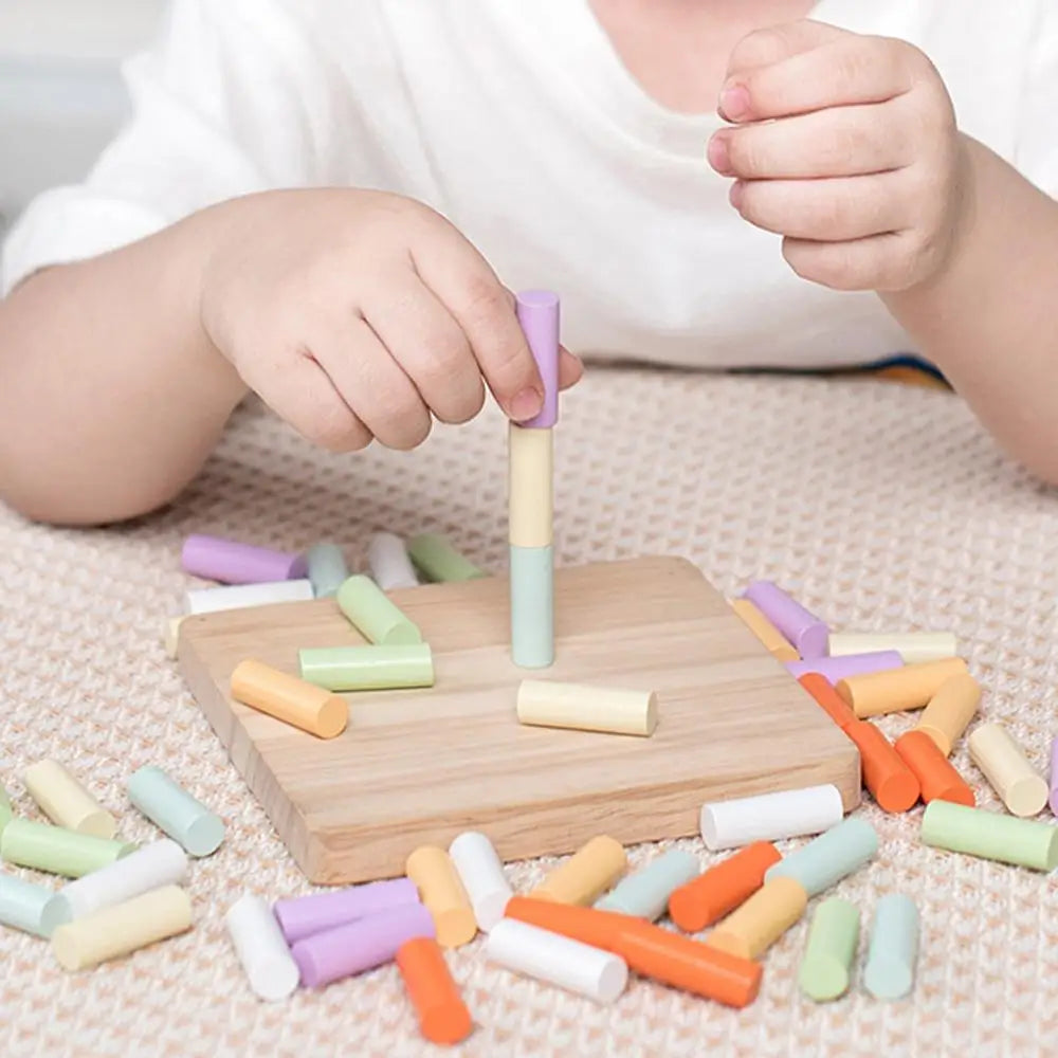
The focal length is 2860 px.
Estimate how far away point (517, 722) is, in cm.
66.8
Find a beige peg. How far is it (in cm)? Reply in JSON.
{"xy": [122, 928], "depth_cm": 60.1}
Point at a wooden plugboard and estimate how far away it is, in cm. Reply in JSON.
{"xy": [507, 759], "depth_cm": 65.0}
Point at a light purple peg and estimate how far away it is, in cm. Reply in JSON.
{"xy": [341, 907], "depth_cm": 61.1}
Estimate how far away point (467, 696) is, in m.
0.678
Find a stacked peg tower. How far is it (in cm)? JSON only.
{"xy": [533, 496], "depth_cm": 68.7}
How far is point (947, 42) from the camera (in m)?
0.909
